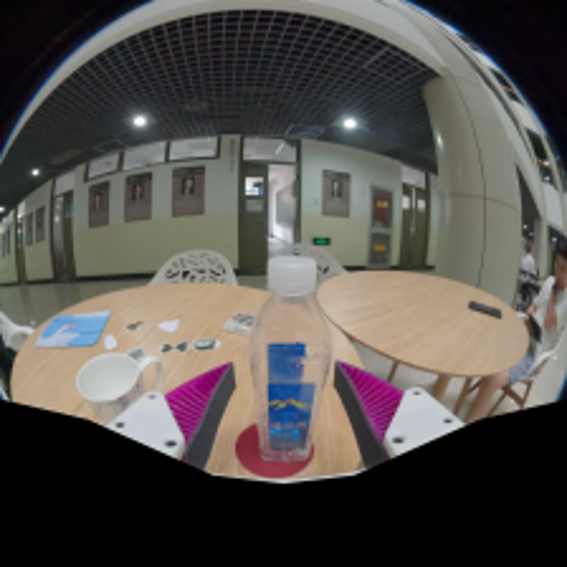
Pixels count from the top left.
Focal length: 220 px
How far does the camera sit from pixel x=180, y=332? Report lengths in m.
0.470 meters
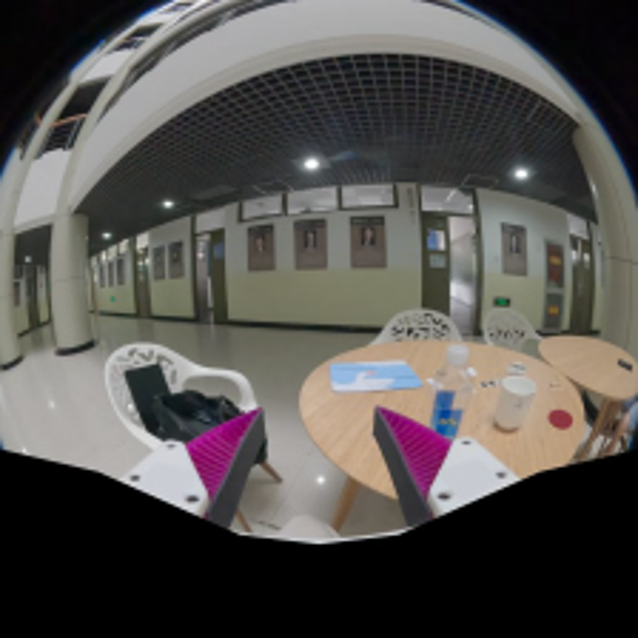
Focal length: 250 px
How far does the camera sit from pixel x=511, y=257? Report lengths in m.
3.294 meters
